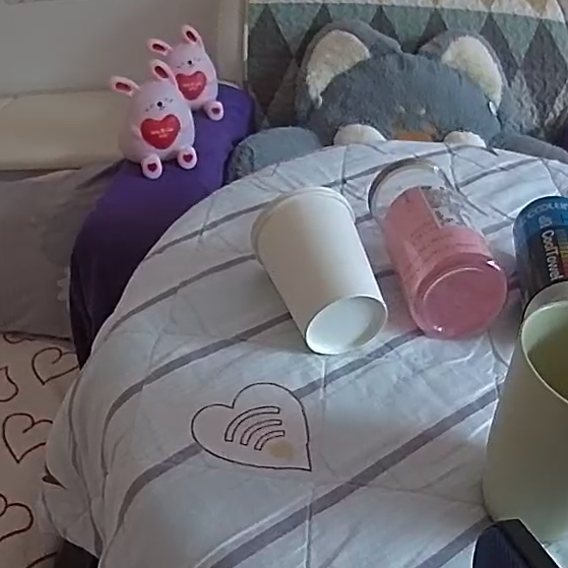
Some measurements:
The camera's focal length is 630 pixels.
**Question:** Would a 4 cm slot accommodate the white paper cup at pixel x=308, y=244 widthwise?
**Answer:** No

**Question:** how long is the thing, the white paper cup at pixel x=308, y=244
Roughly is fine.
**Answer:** close to 11 cm

